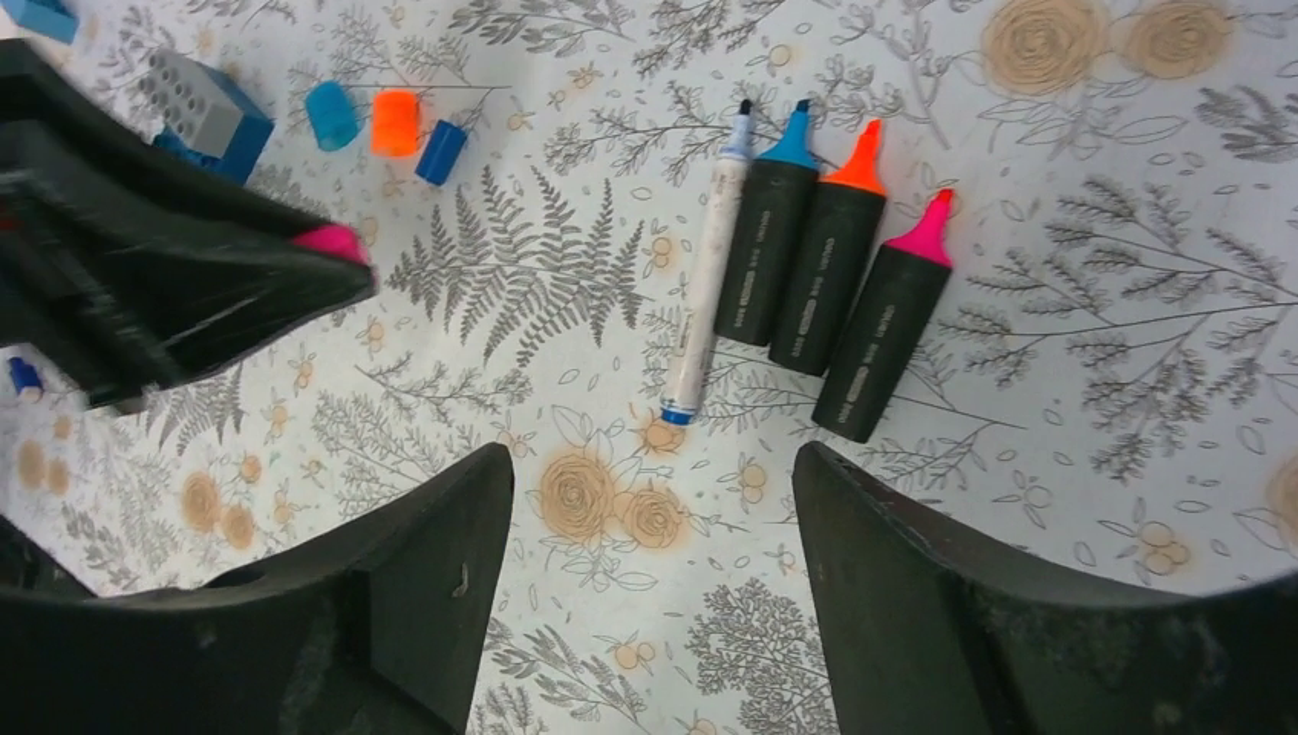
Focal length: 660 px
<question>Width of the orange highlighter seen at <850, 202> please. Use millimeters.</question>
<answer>26 mm</answer>
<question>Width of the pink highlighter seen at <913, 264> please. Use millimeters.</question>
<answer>26 mm</answer>
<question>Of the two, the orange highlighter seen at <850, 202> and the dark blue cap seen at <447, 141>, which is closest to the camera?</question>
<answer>The orange highlighter</answer>
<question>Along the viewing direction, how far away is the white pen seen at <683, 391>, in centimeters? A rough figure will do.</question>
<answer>28 cm</answer>
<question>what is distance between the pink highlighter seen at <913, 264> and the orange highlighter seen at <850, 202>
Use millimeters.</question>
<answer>33 mm</answer>
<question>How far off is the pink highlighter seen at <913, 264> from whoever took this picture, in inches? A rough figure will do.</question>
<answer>9 in</answer>
